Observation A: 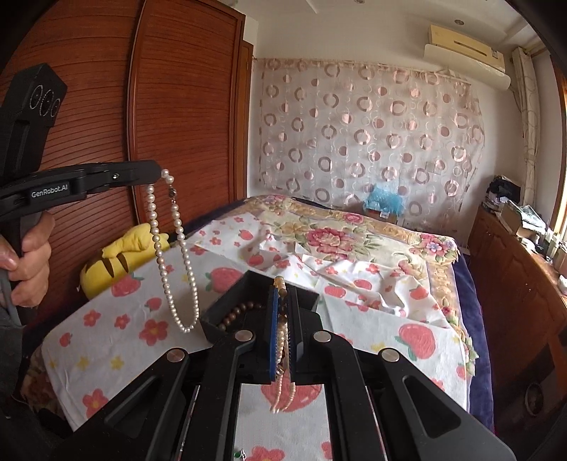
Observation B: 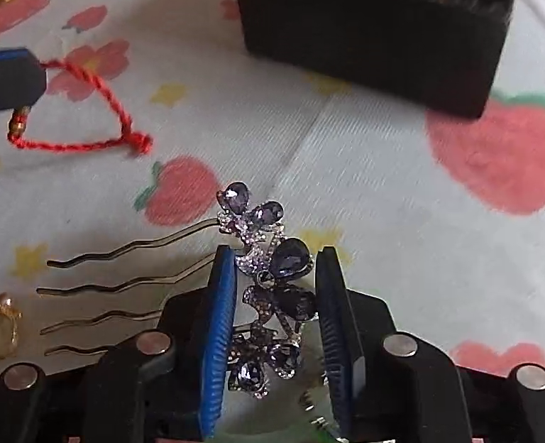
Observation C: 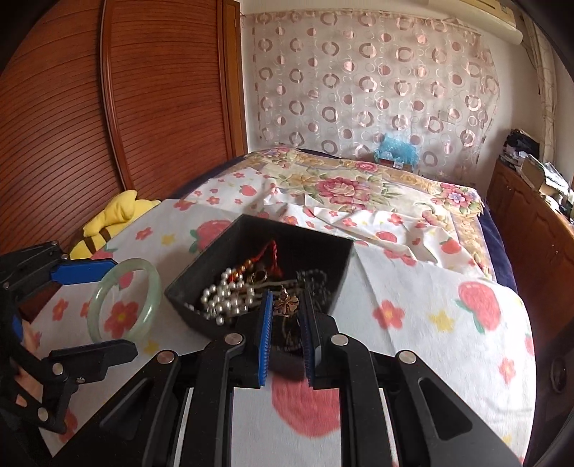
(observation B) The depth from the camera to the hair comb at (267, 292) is 123 mm.
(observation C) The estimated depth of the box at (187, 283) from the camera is 184 mm.
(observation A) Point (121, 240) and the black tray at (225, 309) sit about 538 mm from each other.
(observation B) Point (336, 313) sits 94 mm from the camera.
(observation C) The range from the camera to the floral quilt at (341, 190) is 1013 mm.
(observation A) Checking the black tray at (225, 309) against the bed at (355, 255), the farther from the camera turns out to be the bed.
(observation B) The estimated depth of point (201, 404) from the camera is 74 mm.
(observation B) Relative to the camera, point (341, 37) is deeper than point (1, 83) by 59 mm.
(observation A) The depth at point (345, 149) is 1875 mm.
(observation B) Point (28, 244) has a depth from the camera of 168 mm.
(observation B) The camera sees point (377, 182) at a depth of 171 mm.
